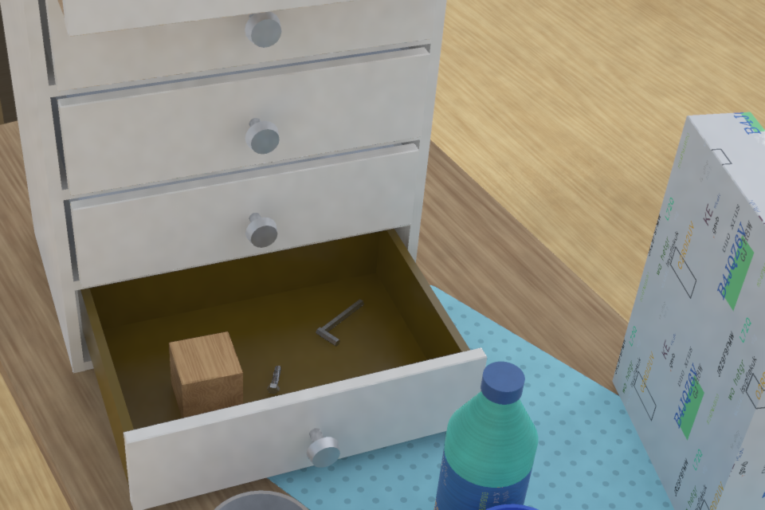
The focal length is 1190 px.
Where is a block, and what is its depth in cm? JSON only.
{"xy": [205, 374], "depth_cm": 100.6}
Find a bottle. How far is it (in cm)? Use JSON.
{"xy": [488, 445], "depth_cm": 85.0}
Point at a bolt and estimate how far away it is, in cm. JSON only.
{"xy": [275, 380], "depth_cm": 106.9}
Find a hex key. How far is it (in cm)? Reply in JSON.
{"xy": [336, 322], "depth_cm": 113.5}
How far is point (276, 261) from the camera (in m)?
1.142
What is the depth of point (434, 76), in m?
1.028
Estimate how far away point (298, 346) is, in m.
1.114
